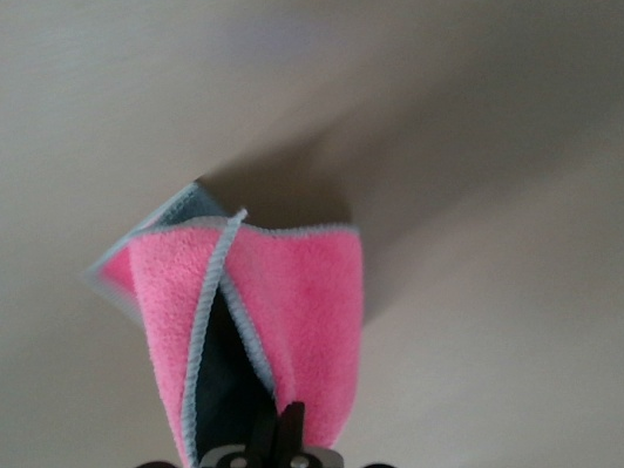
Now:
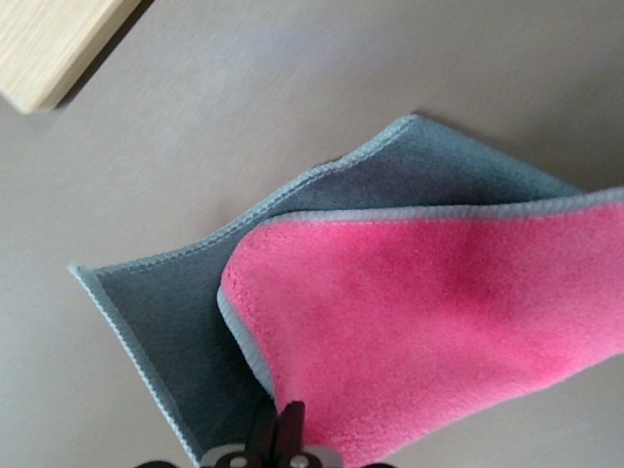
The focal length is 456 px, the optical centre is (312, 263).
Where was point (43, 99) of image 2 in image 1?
out of view
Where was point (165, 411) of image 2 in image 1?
moved
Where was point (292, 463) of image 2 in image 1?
on the gripper
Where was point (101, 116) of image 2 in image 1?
out of view
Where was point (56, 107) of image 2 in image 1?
out of view
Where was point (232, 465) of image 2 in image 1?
on the gripper
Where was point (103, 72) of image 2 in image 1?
out of view
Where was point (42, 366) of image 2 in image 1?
out of view
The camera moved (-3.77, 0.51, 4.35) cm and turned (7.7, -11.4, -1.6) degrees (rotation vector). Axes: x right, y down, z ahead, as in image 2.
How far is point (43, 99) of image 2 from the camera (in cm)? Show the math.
Match in image 1: out of view, so can't triangulate
Depth ≈ 19.5 cm
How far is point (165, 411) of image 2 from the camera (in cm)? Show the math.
Match in image 1: it moved, so can't triangulate
Depth ≈ 16.9 cm
